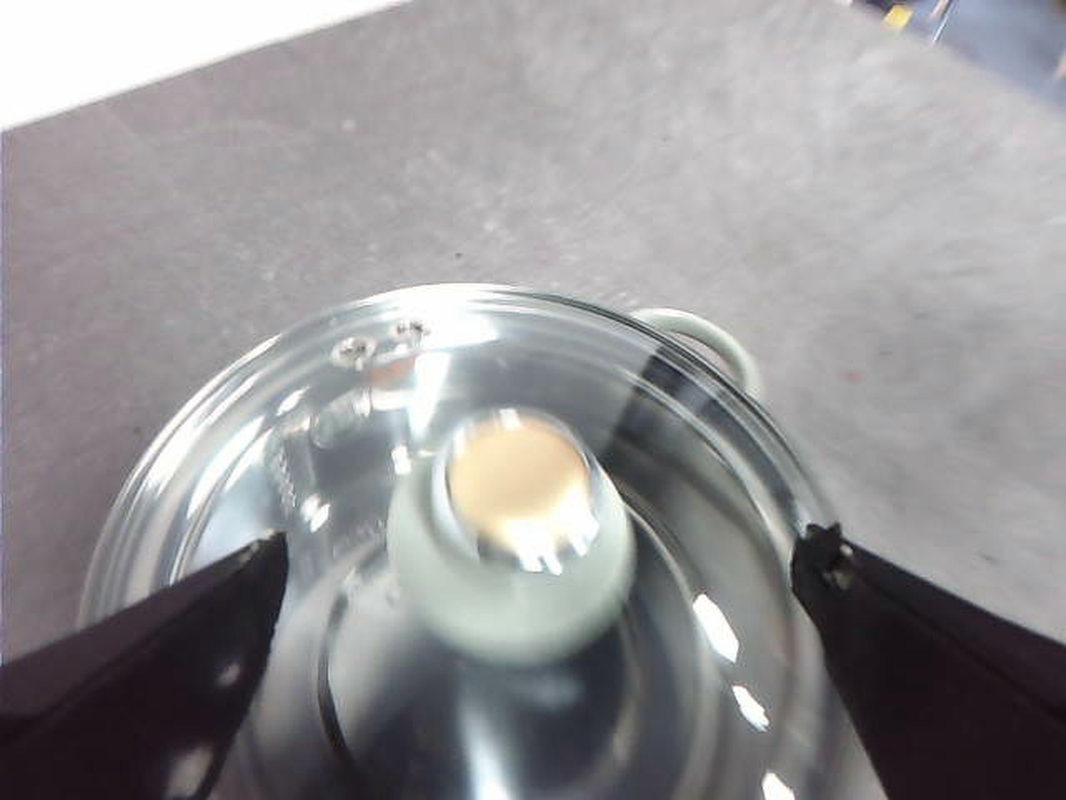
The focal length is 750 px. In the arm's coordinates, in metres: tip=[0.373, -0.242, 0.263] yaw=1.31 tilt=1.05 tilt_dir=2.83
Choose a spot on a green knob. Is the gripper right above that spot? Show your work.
Green knob: at (508, 534)
Spot straight below the gripper: (500, 790)
Offset right in the picture: about -0.004 m
Offset up in the picture: about 0.036 m
Picture right, in the arm's axes = (cos(yaw), sin(yaw)) = (cos(1.31), sin(1.31)) = (0.258, 0.966)
Picture up, in the arm's axes = (-sin(yaw), cos(yaw)) = (-0.966, 0.258)
Move = offset right * picture right + offset up * picture up = -0.004 * (0.258, 0.966) + 0.036 * (-0.966, 0.258) = (-0.036, 0.005) m
Target = tip + move = (0.373, -0.242) + (-0.036, 0.005) = (0.337, -0.237) m
Distance to move = sqrt((-0.036)^2 + 0.005^2) = 0.036 m
Lined up (within 0.02 m)? 0.036 >= 0.02, so no
